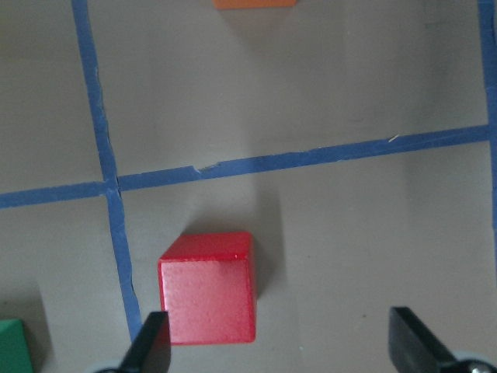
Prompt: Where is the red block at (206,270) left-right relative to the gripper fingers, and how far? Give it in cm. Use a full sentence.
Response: Taken left-right from the claw, the red block at (206,270) is located 3.5 cm to the left.

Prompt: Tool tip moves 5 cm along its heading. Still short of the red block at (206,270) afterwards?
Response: no

